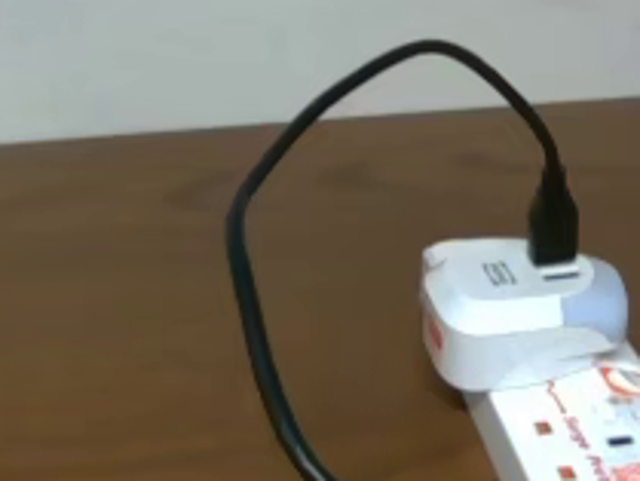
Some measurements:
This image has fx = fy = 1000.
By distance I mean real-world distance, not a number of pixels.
### Quick check: how far is the spot at (277, 249) from the spot at (561, 75)?
about 25.5 centimetres

### Measure the straight-line distance from the spot at (87, 314) to the spot at (393, 430).
about 15.8 centimetres

### distance from the spot at (191, 136) to the spot at (433, 387)?
about 28.5 centimetres

### Which is closer: the spot at (454, 56), the spot at (87, 314)?
the spot at (87, 314)

